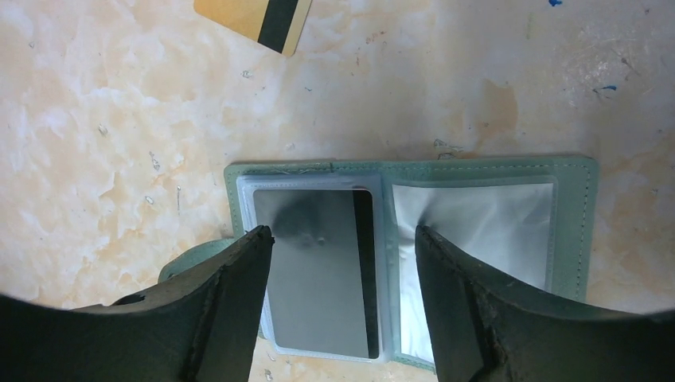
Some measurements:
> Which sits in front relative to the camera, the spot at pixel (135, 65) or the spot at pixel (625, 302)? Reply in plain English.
The closer one is the spot at pixel (625, 302).
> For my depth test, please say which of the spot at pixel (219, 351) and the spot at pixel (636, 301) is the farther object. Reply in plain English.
Farther: the spot at pixel (636, 301)
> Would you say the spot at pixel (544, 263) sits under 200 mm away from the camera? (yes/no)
yes
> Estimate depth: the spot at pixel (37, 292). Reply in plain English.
Maybe 271 mm.
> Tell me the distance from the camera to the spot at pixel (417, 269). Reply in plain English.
Somewhere near 156 mm.
